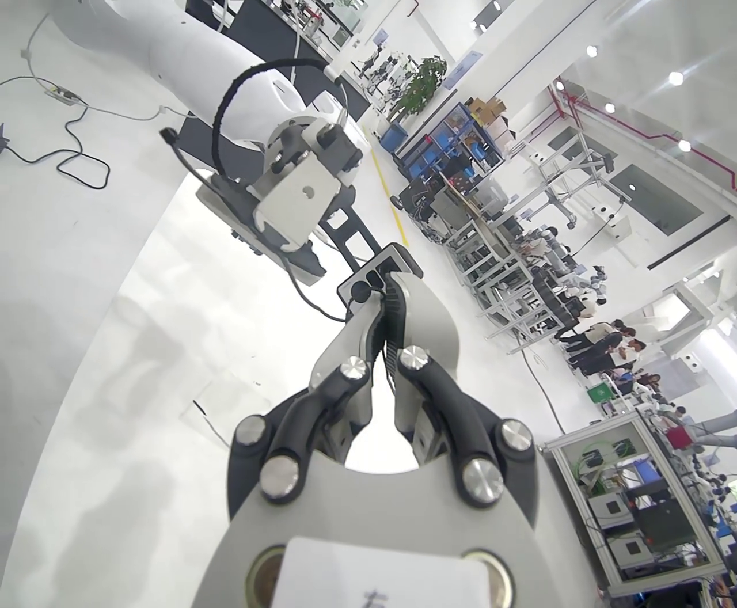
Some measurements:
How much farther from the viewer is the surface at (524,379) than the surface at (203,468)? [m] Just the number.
3.40
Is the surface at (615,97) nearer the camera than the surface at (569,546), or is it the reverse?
surface at (569,546)
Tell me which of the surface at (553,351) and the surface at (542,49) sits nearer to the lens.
surface at (542,49)
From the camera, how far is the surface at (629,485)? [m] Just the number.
2.20
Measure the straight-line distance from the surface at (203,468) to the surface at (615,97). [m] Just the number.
7.45
